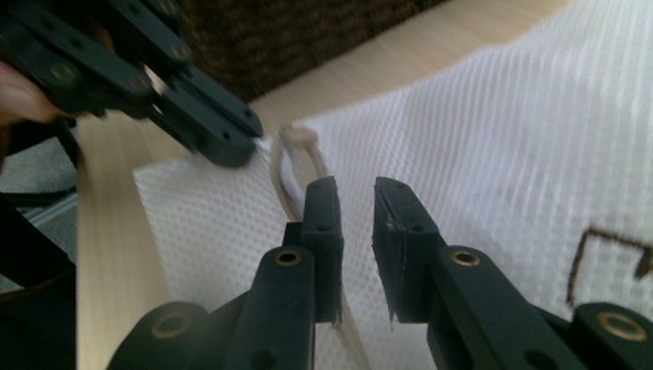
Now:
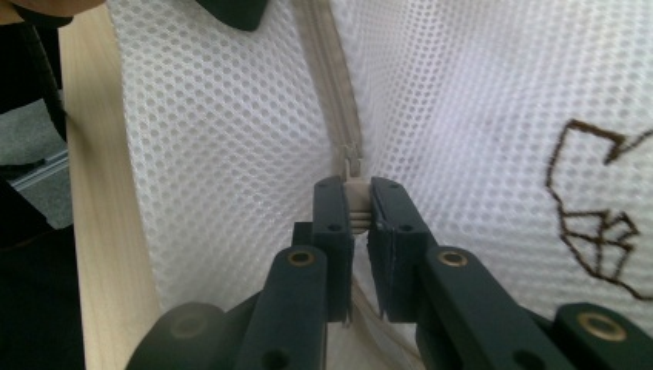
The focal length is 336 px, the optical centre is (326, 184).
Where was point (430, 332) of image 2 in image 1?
on the gripper
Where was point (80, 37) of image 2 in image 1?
hidden
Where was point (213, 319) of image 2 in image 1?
on the gripper
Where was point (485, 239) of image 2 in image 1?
hidden
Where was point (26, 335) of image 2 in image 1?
out of view
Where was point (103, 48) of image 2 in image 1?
hidden
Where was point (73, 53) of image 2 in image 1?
hidden
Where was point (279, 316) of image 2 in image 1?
on the gripper
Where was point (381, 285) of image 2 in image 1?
on the gripper
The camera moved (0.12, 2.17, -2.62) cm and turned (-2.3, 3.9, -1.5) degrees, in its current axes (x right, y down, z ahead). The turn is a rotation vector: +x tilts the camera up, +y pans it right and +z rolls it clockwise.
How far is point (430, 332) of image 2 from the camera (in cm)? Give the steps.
Same point in image 1: it moves with the camera, so can't triangulate
Estimated depth ≈ 6.7 cm
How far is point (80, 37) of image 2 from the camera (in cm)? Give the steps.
Same point in image 1: hidden, so can't triangulate
Estimated depth ≈ 34.7 cm
